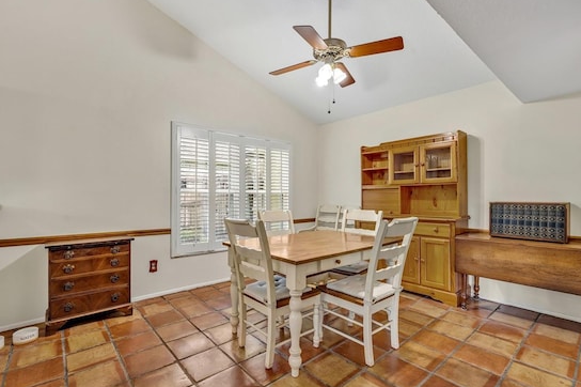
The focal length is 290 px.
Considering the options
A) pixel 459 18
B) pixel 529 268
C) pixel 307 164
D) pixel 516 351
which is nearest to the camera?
pixel 459 18

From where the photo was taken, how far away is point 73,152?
9.30ft

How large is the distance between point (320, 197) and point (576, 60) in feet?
11.2

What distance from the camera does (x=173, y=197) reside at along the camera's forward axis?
3.46 metres

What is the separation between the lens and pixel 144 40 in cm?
328

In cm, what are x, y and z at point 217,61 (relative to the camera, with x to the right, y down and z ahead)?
(-98, -175, 388)

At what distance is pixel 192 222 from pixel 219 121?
4.51ft

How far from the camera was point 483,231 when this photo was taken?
131 inches

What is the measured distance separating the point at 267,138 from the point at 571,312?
388 centimetres

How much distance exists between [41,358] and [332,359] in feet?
6.94

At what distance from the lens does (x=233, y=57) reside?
3.90 meters

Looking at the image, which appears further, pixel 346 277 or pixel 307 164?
pixel 307 164

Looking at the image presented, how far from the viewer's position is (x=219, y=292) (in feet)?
11.4

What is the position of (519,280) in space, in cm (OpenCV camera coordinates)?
(208, 79, 273)

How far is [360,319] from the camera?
2.77m

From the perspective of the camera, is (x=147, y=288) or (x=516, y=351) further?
(x=147, y=288)

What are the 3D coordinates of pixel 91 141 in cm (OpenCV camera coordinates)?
(-204, -53, 294)

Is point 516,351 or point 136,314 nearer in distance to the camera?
point 516,351

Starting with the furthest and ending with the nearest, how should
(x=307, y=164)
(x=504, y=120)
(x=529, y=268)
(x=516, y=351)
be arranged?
(x=307, y=164)
(x=504, y=120)
(x=529, y=268)
(x=516, y=351)

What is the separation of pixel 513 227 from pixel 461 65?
1.72 meters

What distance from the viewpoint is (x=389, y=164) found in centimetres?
384

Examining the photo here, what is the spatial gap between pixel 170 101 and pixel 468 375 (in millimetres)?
3777

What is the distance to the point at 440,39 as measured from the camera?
9.27 feet
